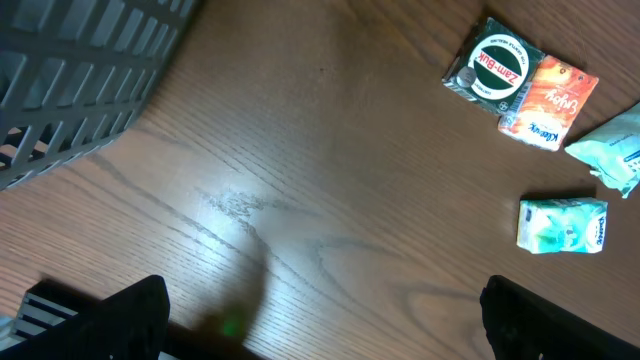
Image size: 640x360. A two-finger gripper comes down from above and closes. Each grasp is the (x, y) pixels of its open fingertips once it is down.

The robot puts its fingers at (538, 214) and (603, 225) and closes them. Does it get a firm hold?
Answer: No

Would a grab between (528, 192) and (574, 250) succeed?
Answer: Yes

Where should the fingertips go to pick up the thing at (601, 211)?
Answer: [[554, 186], [554, 254]]

